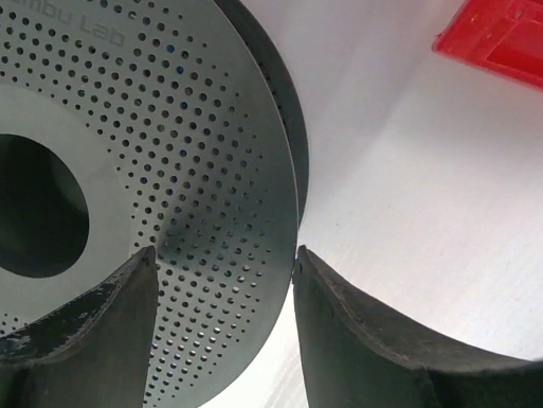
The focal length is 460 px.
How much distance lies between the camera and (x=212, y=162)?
0.471 ft

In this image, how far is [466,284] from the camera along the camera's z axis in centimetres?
21.7

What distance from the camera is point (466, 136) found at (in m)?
0.20

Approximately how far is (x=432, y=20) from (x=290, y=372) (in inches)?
7.15

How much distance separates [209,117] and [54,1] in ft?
0.19

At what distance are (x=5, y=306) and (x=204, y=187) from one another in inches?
3.95

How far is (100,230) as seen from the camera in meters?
0.16

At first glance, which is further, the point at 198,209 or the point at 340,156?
the point at 340,156

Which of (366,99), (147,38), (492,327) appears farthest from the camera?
(492,327)

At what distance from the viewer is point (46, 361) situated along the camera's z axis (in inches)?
2.28

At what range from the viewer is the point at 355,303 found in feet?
0.32

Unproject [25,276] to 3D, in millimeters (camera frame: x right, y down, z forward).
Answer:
(-95, 28, 168)

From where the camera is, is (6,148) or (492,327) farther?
(492,327)

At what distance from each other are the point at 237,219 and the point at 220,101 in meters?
0.04

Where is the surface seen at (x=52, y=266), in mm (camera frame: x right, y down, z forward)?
(-85, 24, 170)

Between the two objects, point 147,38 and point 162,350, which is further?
point 162,350

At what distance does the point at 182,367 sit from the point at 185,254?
0.05 m

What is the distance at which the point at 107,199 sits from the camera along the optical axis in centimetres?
15.3

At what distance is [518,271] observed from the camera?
0.21 meters

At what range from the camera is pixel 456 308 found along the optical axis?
0.728 feet

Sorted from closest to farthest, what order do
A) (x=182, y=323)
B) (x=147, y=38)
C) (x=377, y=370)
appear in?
(x=377, y=370)
(x=147, y=38)
(x=182, y=323)

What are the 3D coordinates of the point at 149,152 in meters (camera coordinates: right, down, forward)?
(-0.040, -0.017, 0.146)
